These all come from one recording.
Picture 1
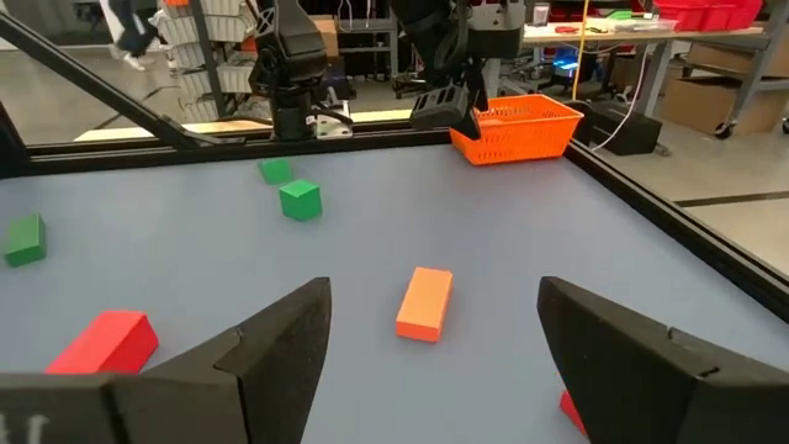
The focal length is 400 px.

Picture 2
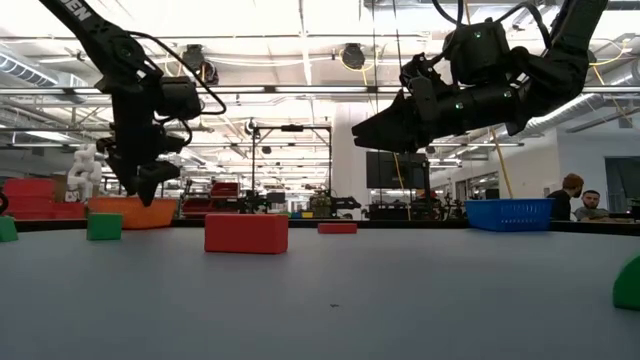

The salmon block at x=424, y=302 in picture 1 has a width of 3.1 centimetres.
